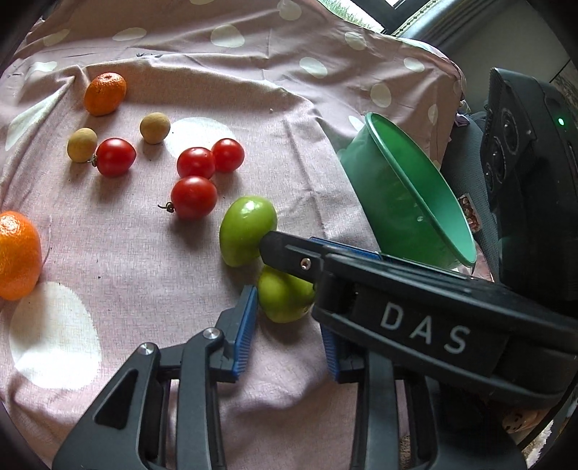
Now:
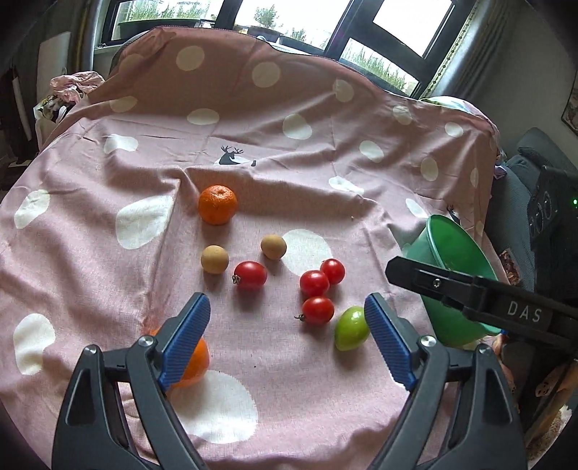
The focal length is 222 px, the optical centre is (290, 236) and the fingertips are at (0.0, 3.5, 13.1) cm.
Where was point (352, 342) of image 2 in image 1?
[245, 252]
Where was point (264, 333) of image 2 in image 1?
[118, 230]
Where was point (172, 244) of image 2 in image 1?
[47, 137]
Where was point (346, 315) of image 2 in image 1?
[234, 207]
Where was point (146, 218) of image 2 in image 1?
[30, 115]
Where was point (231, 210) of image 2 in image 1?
[117, 97]
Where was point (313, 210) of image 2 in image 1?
[219, 99]
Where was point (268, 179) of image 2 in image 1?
[169, 66]
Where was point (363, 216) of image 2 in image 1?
[286, 109]
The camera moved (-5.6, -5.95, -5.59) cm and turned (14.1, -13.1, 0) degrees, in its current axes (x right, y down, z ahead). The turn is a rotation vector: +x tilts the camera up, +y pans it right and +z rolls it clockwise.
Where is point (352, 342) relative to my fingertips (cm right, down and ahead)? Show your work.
In image 1: (245, 252)
Lens distortion: too large to triangulate
Depth ~ 17.5 cm
Right of the camera ~ 5.5 cm
Down from the camera ~ 9.3 cm
Offset = (right, down, depth) - fingertips = (5.5, 9.3, 17.5) - (0.0, 3.5, 13.1) = (5.5, 5.8, 4.4) cm
Between the fingers? no
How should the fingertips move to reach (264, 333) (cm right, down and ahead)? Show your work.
In image 1: (118, 230)
Lens distortion: too large to triangulate
Depth ~ 18.0 cm
Right of the camera ~ -2.3 cm
Down from the camera ~ 8.5 cm
Offset = (right, down, depth) - fingertips = (-2.3, 8.5, 18.0) - (0.0, 3.5, 13.1) = (-2.3, 5.0, 4.9) cm
Between the fingers? no
